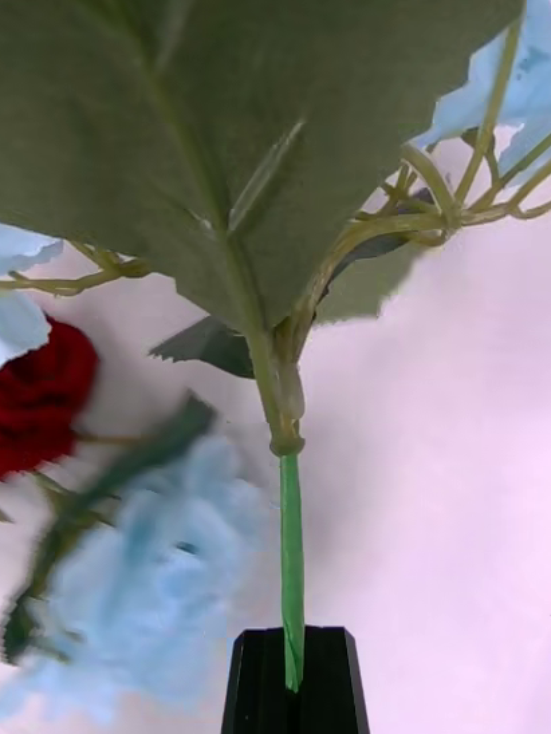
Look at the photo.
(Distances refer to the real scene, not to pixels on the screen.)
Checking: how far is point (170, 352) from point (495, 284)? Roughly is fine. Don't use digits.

fourteen centimetres

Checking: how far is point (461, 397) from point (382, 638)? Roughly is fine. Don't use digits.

fourteen centimetres

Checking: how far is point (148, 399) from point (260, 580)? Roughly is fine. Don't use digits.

eleven centimetres

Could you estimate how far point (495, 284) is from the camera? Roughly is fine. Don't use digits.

twenty centimetres

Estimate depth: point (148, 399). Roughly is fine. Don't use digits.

twenty-six centimetres

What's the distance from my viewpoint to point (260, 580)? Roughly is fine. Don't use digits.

twenty-seven centimetres

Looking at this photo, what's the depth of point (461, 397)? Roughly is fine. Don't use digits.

twenty-one centimetres

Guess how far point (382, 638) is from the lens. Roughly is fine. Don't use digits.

twenty-six centimetres

